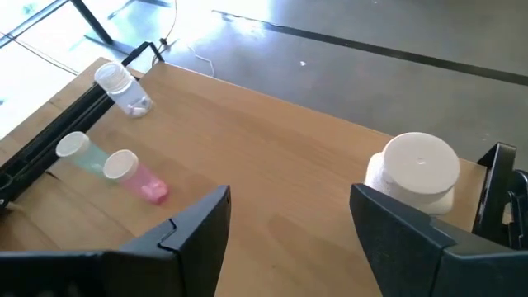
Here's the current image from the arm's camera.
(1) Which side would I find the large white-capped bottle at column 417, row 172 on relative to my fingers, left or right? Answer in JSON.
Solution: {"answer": "right"}
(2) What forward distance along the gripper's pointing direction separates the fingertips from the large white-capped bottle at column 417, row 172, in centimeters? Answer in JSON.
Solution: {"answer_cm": 3}
